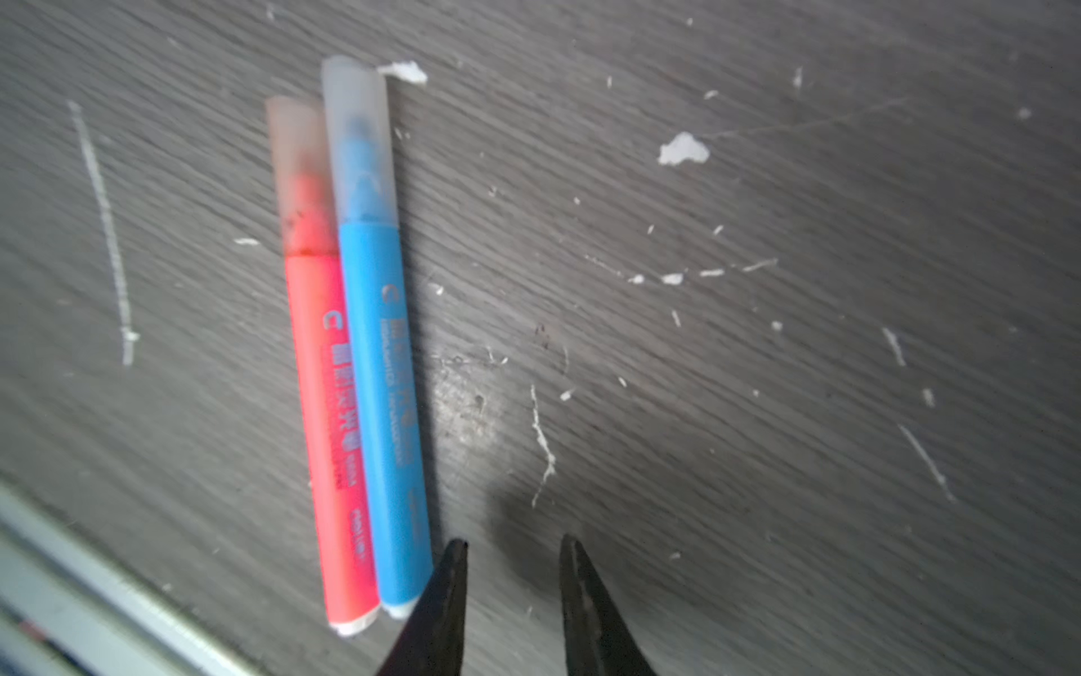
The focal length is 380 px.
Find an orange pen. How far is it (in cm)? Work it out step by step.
Position in the image: (294, 118)
Edge pixels: (294, 99), (355, 633)
Span in pixels = √((355 − 294)² + (633 − 99)²) = 537 px
True span ≈ 13.2 cm
Depth = focal length × true span / span in pixels = 380 × 13.2 / 537 = 9.3 cm
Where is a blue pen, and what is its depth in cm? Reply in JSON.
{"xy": [354, 88], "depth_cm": 9.1}
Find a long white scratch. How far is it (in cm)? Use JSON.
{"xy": [129, 336], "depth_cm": 12.4}
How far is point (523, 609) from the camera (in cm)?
10.9
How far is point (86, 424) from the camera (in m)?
0.13
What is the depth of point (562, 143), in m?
0.10
